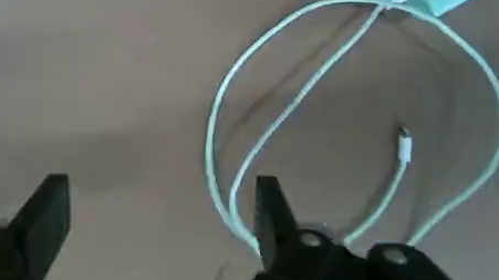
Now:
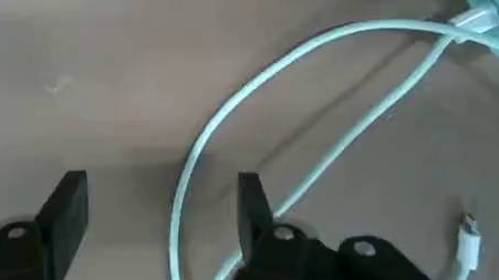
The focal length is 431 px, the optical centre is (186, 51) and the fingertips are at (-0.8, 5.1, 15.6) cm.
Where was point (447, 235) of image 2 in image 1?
[392, 140]
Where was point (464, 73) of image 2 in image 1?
[395, 30]
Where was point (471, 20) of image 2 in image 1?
out of view
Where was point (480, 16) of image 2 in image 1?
out of view
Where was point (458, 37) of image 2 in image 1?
[386, 5]
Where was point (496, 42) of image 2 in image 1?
[410, 8]
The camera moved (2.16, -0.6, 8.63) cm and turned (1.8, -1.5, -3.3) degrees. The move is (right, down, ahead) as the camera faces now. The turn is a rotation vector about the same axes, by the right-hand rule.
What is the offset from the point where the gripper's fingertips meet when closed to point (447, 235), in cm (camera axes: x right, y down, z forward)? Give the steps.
In image 1: (392, 140)
Lens distortion: small
Corrected for the turn = (392, 140) rotated by (-1.8, 1.5, 3.3) degrees = (402, 168)
Parallax in y = 168 - 235 = -67 px
Pixels from centre = 168 - 51 = 117 px
Depth = (focal length * move down - pixels from centre * move ahead) / parallax = (431 * (-0.6) - 117 * 8.63) / (-67) = (-258.6 - 1009.71) / (-67) = -1268.31 / (-67) = 18.9 cm
Right of the camera ~ 11.6 cm
Down from the camera ~ 8.2 cm
From the fingertips = (right, down, depth) - fingertips = (11.6, 8.2, 18.9) - (-0.8, 5.1, 15.6) = (12.4, 3.1, 3.3) cm
Between the fingers? no
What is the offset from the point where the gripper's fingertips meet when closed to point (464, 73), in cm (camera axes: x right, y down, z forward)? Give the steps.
In image 1: (395, 30)
Lens distortion: small
Corrected for the turn = (395, 30) rotated by (-1.8, 1.5, 3.3) degrees = (409, 56)
Parallax in x = 409 - 464 = -55 px
Pixels from centre = 409 - 186 = 223 px
Depth = (focal length * move right - pixels from centre * move ahead) / parallax = (431 * 2.16 - 223 * 8.63) / (-55) = (930.96 - 1924.49) / (-55) = -993.53 / (-55) = 18.1 cm
Right of the camera = (x - centre x) * depth / focal length = (464 - 186) * 18.1 / 431 = 11.7 cm
Down from the camera = (y - centre y) * depth / focal length = (73 - 51) * 18.1 / 431 = 0.9 cm
From the fingertips = (right, down, depth) - fingertips = (11.7, 0.9, 18.1) - (-0.8, 5.1, 15.6) = (12.5, -4.2, 2.5) cm
Between the fingers? no
